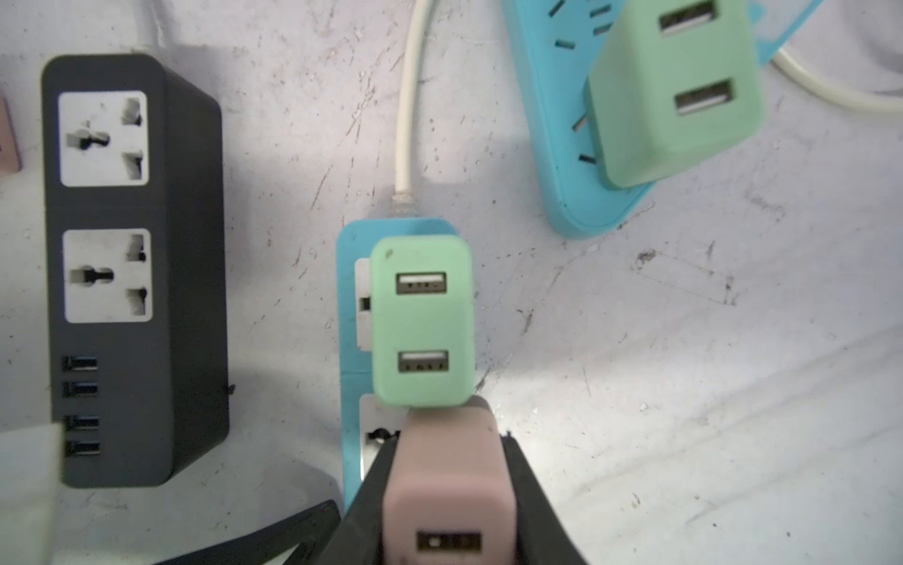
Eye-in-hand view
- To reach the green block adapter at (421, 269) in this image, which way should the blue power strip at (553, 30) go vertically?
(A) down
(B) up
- A
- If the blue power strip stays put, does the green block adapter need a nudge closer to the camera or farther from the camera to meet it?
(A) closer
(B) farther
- B
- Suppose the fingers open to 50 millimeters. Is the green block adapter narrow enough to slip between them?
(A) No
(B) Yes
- B
